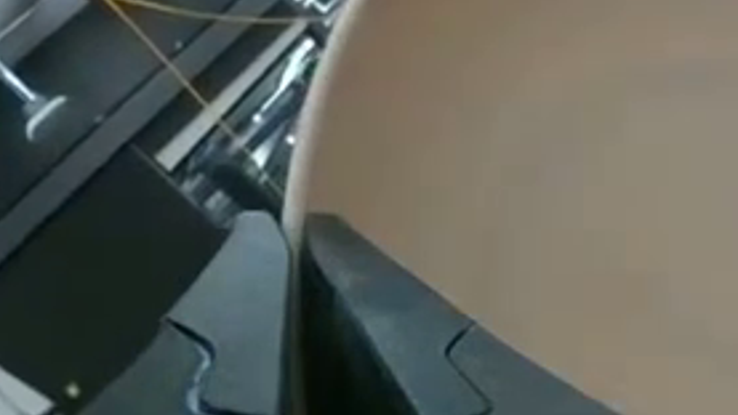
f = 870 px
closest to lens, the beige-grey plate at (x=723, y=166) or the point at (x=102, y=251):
the beige-grey plate at (x=723, y=166)
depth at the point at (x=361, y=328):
0.076m
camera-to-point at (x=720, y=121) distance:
0.168m
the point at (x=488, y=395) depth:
0.066m
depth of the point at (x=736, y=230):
0.168m
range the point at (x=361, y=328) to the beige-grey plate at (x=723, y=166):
0.114m
